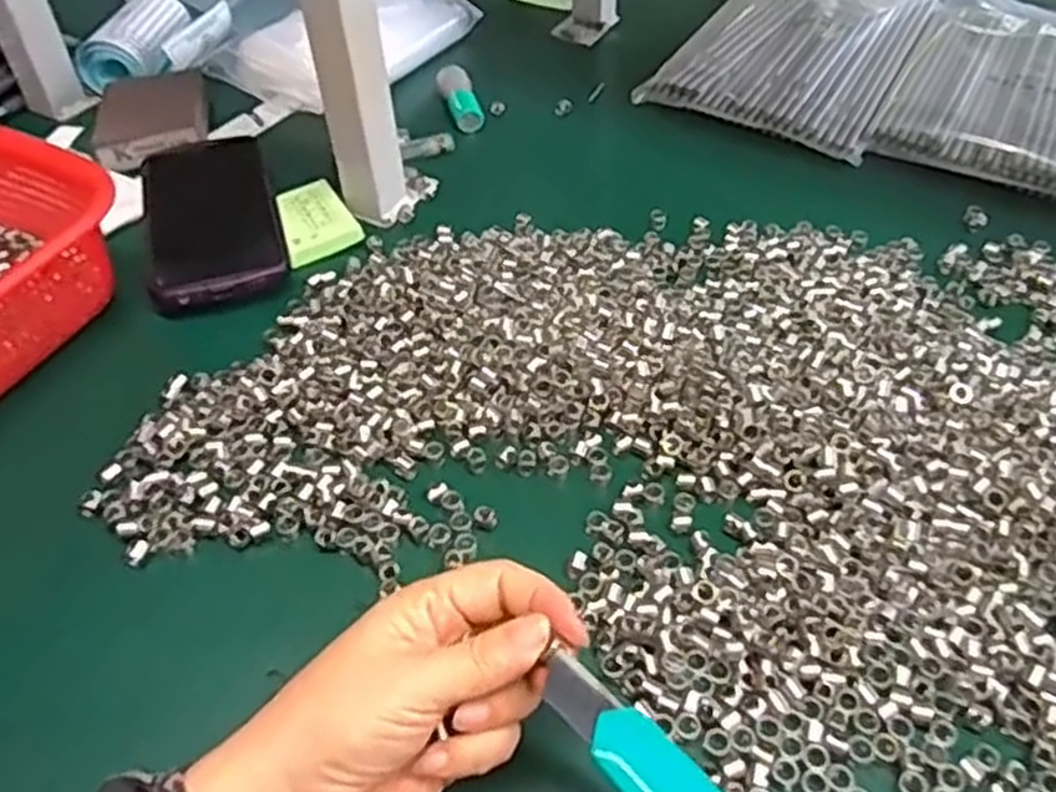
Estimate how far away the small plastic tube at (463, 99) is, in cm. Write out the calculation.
Opposite edges: (445, 66), (477, 132)
Actual size ≈ 5.6 cm
Size in pixels = √((477 - 445)² + (132 - 66)²) = 73 px
Focal length ≈ 920 px
Distance = focal length × actual size / size in pixels = 920 × 5.6 / 73 = 70.6 cm
